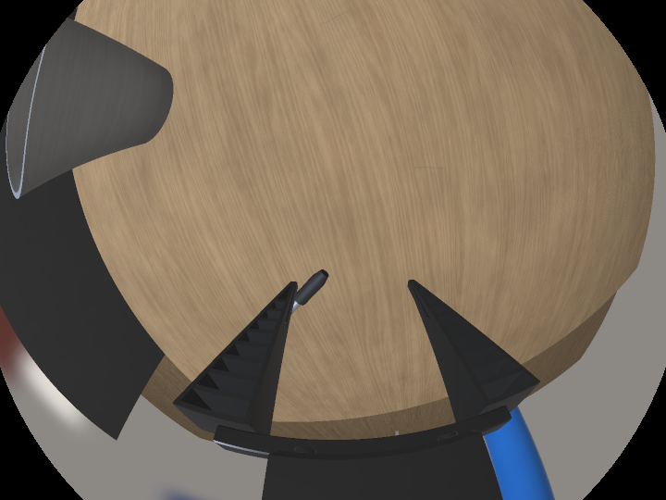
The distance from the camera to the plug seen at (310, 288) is 0.141 m.
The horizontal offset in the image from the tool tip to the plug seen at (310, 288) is 0.026 m left.
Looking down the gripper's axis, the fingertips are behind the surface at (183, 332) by 0.030 m.
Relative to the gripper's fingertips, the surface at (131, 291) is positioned 0.229 m left, 0.042 m down and 0.030 m forward.
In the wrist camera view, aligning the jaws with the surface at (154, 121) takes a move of 0.126 m left and 0.103 m up.
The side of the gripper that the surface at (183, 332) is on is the left.
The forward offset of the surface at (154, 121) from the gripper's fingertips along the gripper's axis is 0.016 m.
